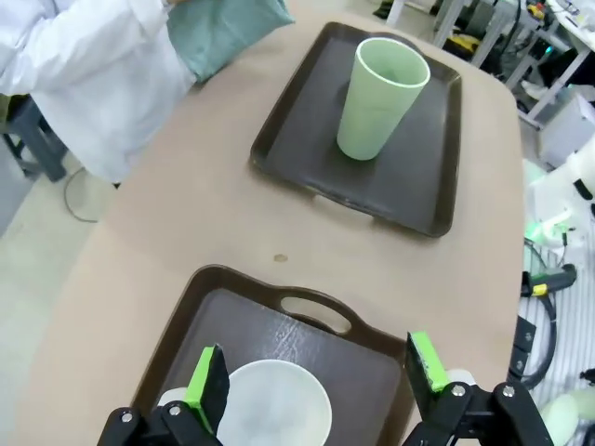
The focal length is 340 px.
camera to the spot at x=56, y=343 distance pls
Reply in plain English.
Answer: Estimated at 32.2 centimeters.
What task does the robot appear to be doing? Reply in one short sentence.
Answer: It seems to be handling tableware on trays.
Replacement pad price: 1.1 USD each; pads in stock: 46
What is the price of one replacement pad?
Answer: 1.1 USD
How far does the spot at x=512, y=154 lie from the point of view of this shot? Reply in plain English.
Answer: The depth is 54.0 centimeters.
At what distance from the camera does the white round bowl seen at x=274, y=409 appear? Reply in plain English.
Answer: Close to 32.4 centimeters.
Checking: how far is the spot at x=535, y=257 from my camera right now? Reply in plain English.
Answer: Somewhere near 63.3 centimeters.
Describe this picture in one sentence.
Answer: A gripper with bright green pads is over a dark tray holding a round white dish, while a second dark tray with a pale green cup sits farther along a beige table, near a person in white holding a greenish cloth-like item.
